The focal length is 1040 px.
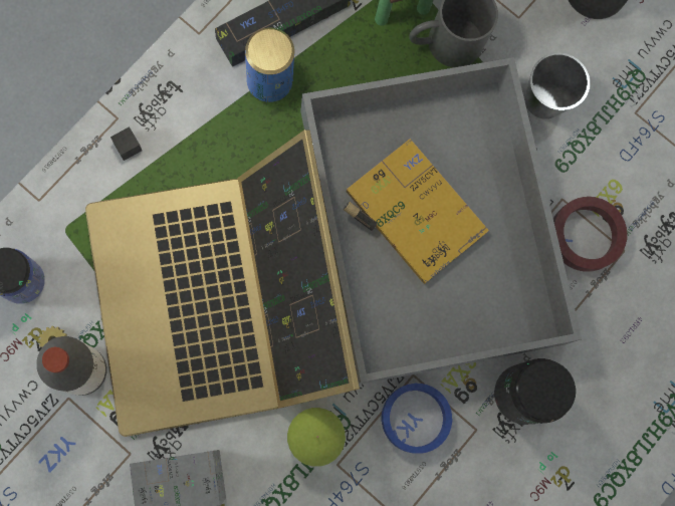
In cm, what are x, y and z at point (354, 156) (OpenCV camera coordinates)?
(2.4, -13.9, 148.3)

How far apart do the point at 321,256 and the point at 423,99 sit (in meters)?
0.35

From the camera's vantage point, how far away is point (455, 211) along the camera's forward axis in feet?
4.80

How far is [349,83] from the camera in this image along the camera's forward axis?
1.51 meters

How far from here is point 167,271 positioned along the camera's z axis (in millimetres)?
1425

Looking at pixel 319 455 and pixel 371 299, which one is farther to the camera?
pixel 371 299

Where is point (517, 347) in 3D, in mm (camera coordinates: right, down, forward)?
(238, 125, 1376)

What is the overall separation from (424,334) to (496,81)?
15.18 inches

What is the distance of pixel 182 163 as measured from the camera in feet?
4.81

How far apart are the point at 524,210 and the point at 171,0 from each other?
1.13 m

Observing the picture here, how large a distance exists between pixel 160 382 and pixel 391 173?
43.3 centimetres

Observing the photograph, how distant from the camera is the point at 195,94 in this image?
58.55 inches

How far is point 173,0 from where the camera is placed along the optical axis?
228.4 cm

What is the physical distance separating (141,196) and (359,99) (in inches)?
13.20

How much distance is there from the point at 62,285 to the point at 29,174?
0.17 metres

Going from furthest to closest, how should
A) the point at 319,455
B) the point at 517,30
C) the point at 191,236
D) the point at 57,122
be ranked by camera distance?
the point at 57,122 → the point at 517,30 → the point at 191,236 → the point at 319,455

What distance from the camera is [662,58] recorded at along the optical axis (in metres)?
1.55

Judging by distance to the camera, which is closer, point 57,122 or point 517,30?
point 517,30

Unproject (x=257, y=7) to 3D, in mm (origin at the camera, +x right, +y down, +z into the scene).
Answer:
(-114, -350, 1475)

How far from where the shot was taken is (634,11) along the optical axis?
1.56m

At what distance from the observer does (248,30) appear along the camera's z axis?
146.8cm

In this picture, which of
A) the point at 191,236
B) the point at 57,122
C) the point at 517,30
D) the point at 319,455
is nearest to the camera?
the point at 319,455
